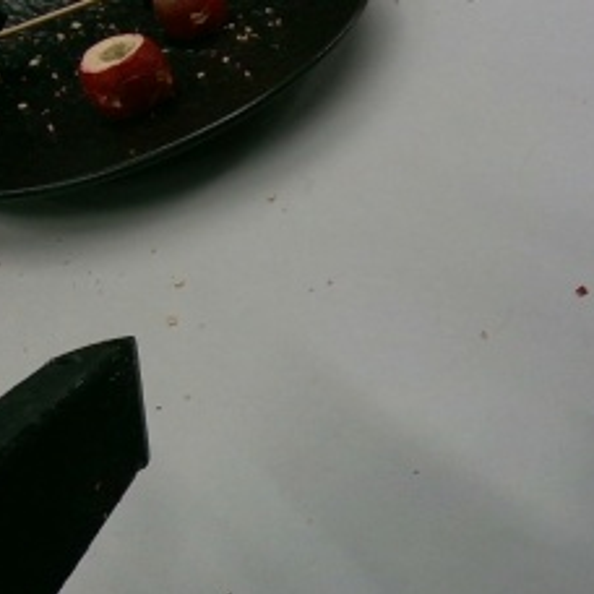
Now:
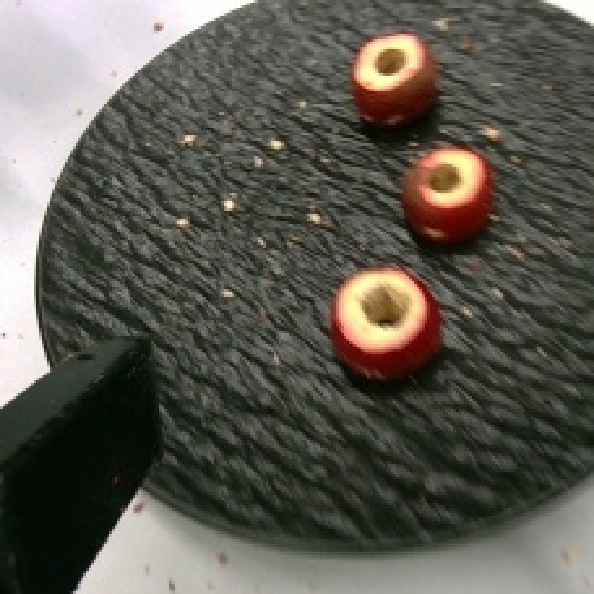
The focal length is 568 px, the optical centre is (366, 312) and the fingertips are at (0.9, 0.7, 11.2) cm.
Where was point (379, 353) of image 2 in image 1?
[103, 71]
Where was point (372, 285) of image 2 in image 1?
[109, 43]
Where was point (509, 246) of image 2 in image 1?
[240, 36]
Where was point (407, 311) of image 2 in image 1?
[131, 49]
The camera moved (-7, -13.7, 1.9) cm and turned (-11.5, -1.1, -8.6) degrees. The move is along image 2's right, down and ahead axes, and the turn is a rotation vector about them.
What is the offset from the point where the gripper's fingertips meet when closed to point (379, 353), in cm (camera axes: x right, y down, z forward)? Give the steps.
In image 1: (103, 71)
Lens distortion: small
Corrected for the turn = (103, 71) rotated by (11.5, 1.1, 8.6) degrees = (137, -117)
Disparity in y = -117 - 353 = -470 px
Pixels from centre = -117 - 312 = -429 px
Depth = (focal length * move down - pixels from centre * move ahead) / disparity = (568 * (-13.7) - (-429) * 1.9) / (-470) = (-7781.6 - (-815.1)) / (-470) = -6966.5 / (-470) = 14.8 cm
Right of the camera = (x - centre x) * depth / focal length = (379 - 366) * 14.8 / 568 = 0.3 cm
Down from the camera = (y - centre y) * depth / focal length = (353 - 312) * 14.8 / 568 = 1.1 cm
From the fingertips = (right, down, depth) - fingertips = (0.3, 1.1, 14.8) - (0.9, 0.7, 11.2) = (-0.6, 0.4, 3.6) cm
Between the fingers? no
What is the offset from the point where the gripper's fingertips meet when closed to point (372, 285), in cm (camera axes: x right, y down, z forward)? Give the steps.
In image 1: (109, 43)
Lens distortion: small
Corrected for the turn = (109, 43) rotated by (11.5, 1.1, 8.6) degrees = (146, -152)
Disparity in y = -152 - 285 = -437 px
Pixels from centre = -152 - 312 = -464 px
Depth = (focal length * move down - pixels from centre * move ahead) / disparity = (568 * (-13.7) - (-464) * 1.9) / (-437) = (-7781.6 - (-881.6)) / (-437) = -6900 / (-437) = 15.8 cm
Right of the camera = (x - centre x) * depth / focal length = (372 - 366) * 15.8 / 568 = 0.2 cm
Down from the camera = (y - centre y) * depth / focal length = (285 - 312) * 15.8 / 568 = -0.8 cm
From the fingertips = (right, down, depth) - fingertips = (0.2, -0.8, 15.8) - (0.9, 0.7, 11.2) = (-0.7, -1.5, 4.6) cm
Between the fingers? no
